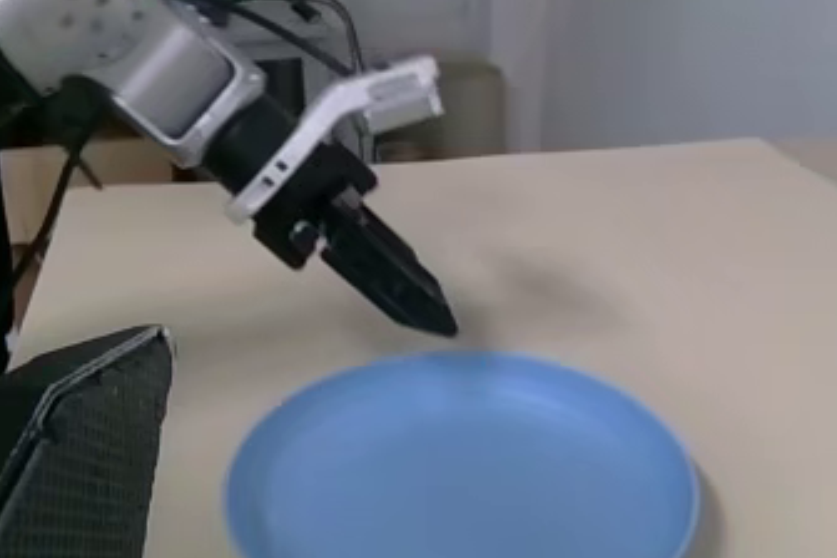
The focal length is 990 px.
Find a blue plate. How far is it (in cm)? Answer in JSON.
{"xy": [467, 496], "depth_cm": 40.2}
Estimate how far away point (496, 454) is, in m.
0.428
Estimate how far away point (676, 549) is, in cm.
34.9
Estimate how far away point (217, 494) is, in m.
0.424
